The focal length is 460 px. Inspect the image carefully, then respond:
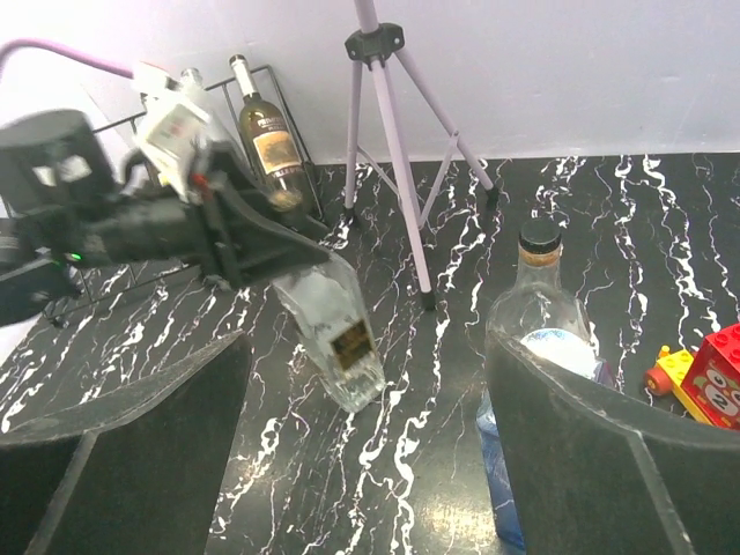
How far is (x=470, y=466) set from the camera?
473mm

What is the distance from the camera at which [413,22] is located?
0.646 m

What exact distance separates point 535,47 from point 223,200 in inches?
20.46

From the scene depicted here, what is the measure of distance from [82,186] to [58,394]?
50.4 centimetres

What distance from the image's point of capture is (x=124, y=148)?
1.006 meters

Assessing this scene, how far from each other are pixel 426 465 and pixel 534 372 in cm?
41.8

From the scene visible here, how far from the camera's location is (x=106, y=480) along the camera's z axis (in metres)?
0.069

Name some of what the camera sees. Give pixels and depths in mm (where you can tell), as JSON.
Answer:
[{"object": "wine bottle", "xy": [268, 133], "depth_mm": 712}, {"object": "clear square bottle", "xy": [341, 335]}, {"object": "red toy brick", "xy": [710, 375], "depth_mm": 389}, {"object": "tripod music stand", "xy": [387, 117], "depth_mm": 490}]

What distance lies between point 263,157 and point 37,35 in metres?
0.538

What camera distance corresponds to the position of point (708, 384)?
39.9 cm

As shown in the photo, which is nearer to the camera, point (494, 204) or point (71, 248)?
point (71, 248)

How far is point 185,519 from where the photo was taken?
98mm

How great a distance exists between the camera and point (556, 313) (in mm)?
363

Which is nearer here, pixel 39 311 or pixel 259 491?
pixel 39 311

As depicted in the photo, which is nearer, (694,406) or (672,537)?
(672,537)

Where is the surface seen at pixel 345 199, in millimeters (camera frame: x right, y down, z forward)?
(-45, -145, 797)

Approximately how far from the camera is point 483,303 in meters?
0.595

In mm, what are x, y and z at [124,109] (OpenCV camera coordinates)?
(-507, -356, 923)
